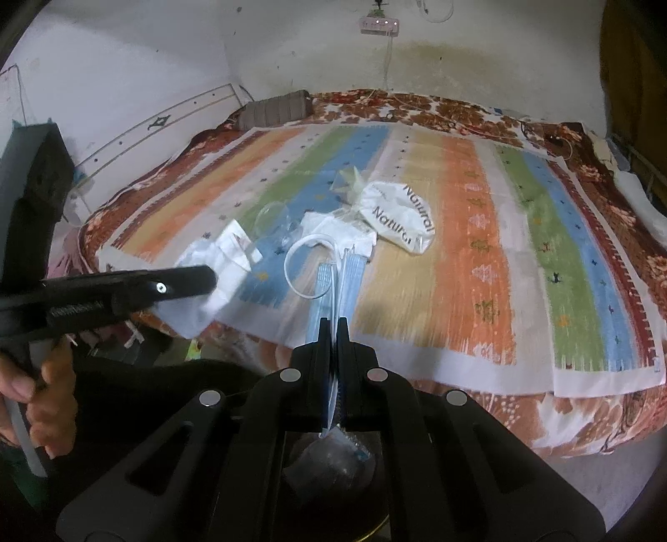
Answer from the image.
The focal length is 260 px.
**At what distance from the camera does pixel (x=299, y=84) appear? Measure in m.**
1.189 meters.

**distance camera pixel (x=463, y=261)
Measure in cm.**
36.6 centimeters.

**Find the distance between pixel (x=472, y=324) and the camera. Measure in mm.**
287 millimeters.

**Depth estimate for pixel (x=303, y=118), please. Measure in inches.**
42.1 inches.

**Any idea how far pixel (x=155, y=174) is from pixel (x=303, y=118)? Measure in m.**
0.719 meters.

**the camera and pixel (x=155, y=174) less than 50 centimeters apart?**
Nope.

